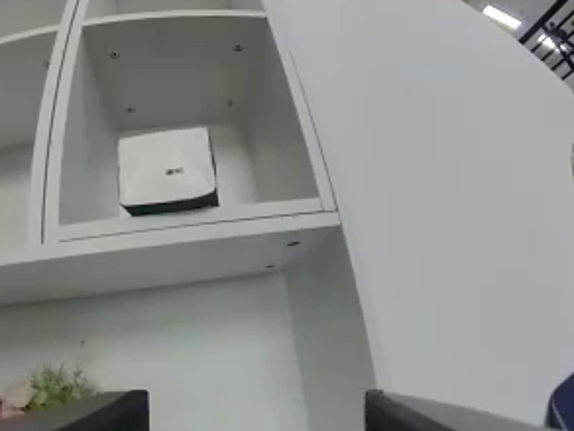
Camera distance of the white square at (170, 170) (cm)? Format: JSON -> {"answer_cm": 25.2}
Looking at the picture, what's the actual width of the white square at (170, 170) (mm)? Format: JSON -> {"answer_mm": 87}
